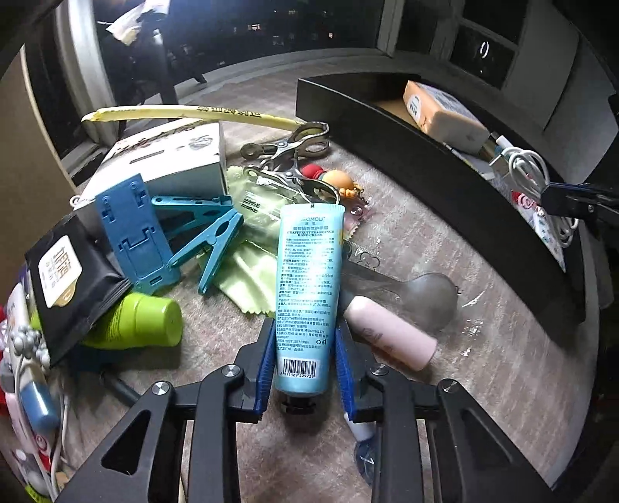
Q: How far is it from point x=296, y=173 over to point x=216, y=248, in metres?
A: My estimate is 0.081 m.
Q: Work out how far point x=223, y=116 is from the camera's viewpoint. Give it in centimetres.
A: 17.3 cm or so.
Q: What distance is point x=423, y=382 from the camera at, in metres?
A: That's 0.115 m.
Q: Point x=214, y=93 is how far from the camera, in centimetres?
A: Close to 29.9 cm.
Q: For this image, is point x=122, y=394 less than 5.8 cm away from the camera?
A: nope
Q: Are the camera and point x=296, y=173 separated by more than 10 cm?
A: yep
